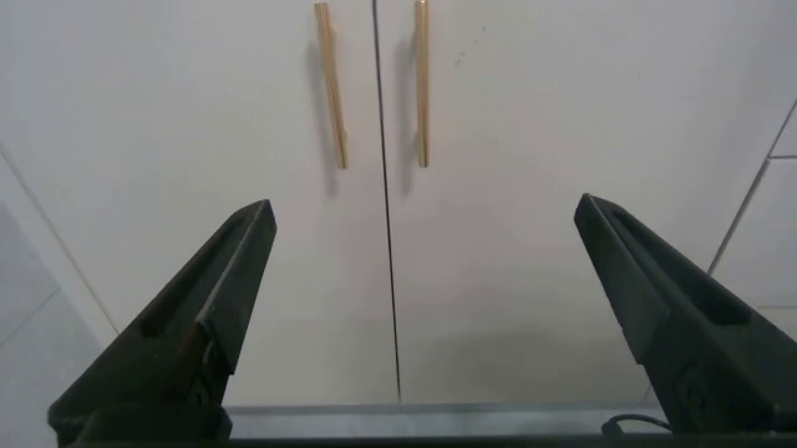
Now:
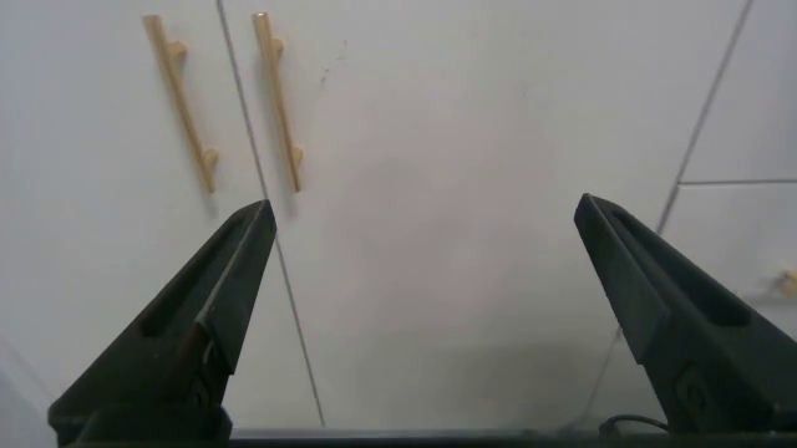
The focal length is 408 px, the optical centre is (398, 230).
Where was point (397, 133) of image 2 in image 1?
[518, 112]
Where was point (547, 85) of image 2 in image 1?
[660, 66]
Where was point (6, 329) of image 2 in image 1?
[112, 309]
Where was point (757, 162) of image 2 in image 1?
out of view
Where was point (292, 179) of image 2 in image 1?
[422, 154]
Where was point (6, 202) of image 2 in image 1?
[138, 183]
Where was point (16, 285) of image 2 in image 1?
[130, 265]
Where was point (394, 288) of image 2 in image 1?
[490, 262]
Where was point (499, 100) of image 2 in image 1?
[616, 80]
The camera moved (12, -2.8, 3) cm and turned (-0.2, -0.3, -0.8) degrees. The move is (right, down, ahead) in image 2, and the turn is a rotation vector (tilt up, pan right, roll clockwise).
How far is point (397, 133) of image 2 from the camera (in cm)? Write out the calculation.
Same point in image 1: (518, 112)
Lens distortion: small
With the camera's turn undone = (518, 112) rotated by (0.2, 0.3, 0.8) degrees = (522, 112)
Disparity in x = 522 - 397 = 125 px
Pixels from centre = 522 - 398 = 124 px
Depth = (focal length * move right - pixels from centre * move ahead) / disparity = (408 * 12 - 124 * 3) / 125 = (4896 - 372) / 125 = 4524 / 125 = 36.2 cm
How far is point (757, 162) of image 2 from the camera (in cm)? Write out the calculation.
Same point in image 1: out of view, so can't triangulate
Depth by eye ~ 37.2 cm
